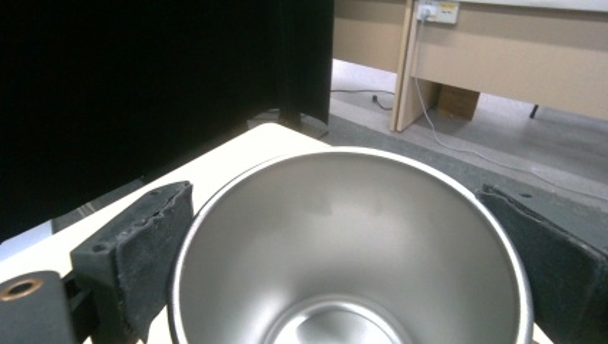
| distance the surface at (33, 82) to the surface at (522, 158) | 1.91 m |
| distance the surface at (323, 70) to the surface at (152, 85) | 0.73 m |
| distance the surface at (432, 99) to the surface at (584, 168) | 0.82 m |
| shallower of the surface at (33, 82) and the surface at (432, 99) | The surface at (33, 82) |
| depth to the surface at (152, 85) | 0.83 m |
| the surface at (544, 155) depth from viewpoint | 1.59 m |
